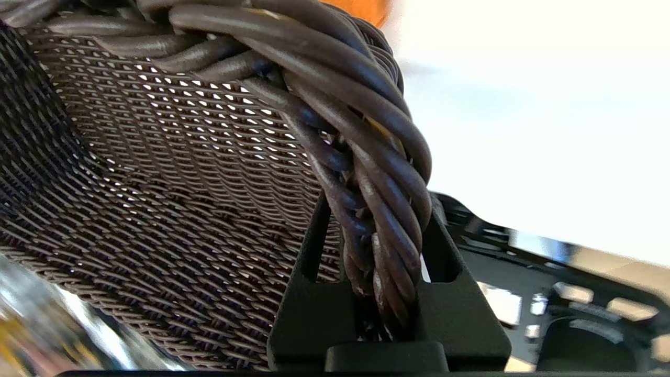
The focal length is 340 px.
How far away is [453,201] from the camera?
44.0 cm

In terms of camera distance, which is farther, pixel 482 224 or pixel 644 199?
pixel 482 224

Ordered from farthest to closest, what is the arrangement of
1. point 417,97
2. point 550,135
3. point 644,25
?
point 417,97, point 550,135, point 644,25

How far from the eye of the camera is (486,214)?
419 millimetres

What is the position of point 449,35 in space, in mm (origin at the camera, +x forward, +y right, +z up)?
(374, 126, 172)

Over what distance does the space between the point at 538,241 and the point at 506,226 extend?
37mm

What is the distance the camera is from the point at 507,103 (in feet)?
1.19

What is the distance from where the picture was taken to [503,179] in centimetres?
39.2

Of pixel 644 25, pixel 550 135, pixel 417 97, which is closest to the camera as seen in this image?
pixel 644 25

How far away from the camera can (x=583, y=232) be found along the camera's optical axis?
0.36m

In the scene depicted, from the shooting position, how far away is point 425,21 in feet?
1.26

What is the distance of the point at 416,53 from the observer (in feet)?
1.32

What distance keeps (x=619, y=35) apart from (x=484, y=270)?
0.27 meters

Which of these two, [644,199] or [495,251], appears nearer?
[644,199]

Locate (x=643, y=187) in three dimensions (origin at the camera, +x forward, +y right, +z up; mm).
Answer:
(318, 291, 3)

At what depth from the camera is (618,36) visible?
0.29 m

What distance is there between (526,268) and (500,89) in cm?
20.4

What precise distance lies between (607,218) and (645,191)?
0.131 feet

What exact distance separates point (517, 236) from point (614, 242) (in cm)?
9.0

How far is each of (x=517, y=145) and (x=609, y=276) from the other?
0.559ft

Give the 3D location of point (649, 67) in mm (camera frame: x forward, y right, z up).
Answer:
(289, 269, 106)

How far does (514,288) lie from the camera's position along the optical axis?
0.40 metres
